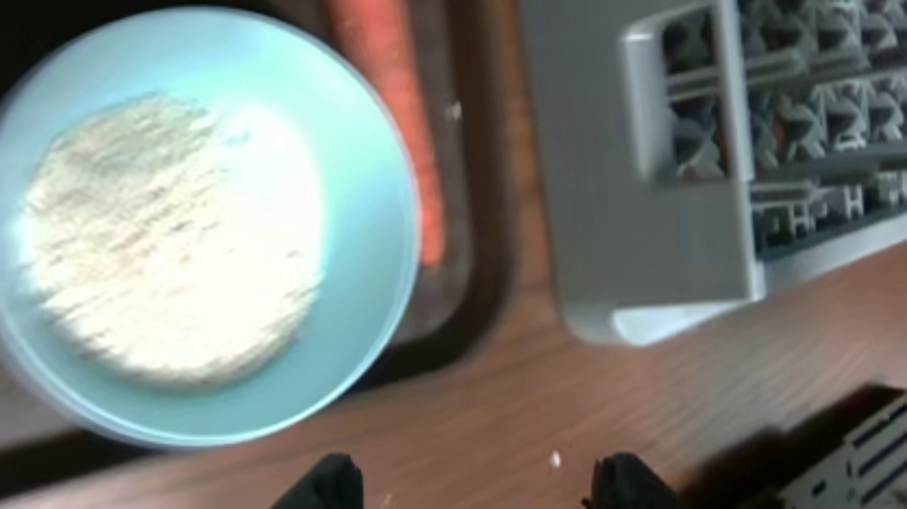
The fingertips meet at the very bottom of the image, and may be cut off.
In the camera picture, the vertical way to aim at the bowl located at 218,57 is up.
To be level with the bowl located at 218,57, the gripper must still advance 143 mm.
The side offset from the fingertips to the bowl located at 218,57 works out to 76 mm to the left.
